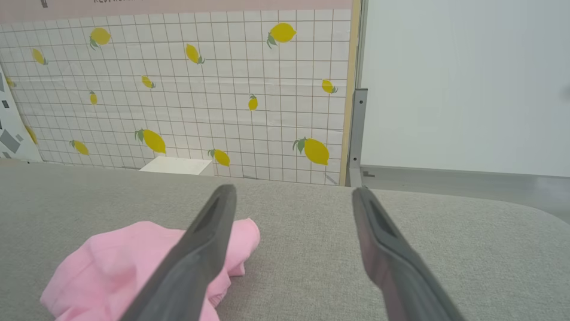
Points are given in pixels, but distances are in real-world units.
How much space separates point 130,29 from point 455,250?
1010mm

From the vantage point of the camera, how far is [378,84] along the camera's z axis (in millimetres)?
958

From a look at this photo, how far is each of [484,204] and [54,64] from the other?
1.29 meters

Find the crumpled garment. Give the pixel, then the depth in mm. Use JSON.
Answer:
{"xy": [104, 276], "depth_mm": 225}

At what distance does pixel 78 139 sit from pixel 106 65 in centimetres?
35.8

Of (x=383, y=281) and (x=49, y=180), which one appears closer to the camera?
(x=383, y=281)

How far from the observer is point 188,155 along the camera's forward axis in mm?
1066

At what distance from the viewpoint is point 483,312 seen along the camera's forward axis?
0.837 ft

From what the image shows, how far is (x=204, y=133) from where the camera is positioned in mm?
1011

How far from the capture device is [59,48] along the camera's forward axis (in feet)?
3.22

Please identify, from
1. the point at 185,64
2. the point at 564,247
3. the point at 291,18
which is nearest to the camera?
the point at 564,247

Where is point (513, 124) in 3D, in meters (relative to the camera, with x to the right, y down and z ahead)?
(0.725, -0.115, 0.931)

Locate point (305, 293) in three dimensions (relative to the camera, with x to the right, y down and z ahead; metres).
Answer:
(0.020, 0.124, 0.275)

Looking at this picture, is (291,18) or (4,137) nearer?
(291,18)

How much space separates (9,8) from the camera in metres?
0.95

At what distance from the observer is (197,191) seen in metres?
0.45

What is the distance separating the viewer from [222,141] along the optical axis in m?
1.01

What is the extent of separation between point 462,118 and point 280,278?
0.92 metres
